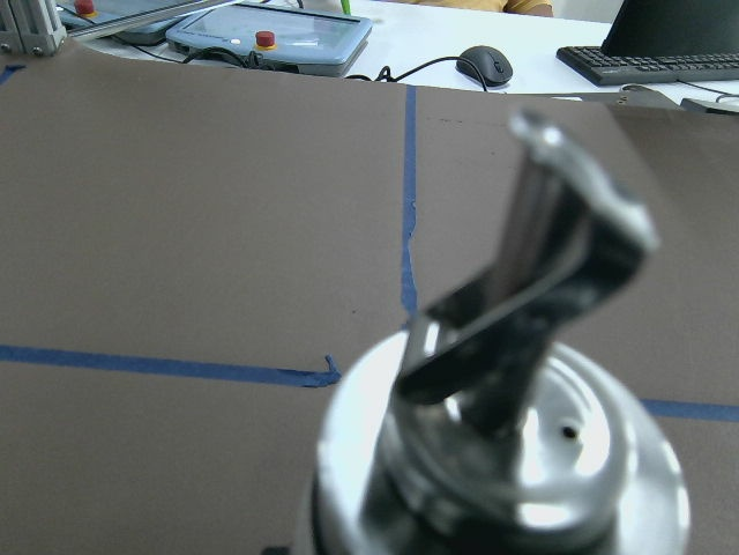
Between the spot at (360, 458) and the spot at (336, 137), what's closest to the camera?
The spot at (360, 458)

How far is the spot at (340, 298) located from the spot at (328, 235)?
6.4 cm

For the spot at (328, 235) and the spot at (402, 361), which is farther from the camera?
The spot at (328, 235)

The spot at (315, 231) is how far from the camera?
38.0 cm

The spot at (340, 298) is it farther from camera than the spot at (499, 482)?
Yes

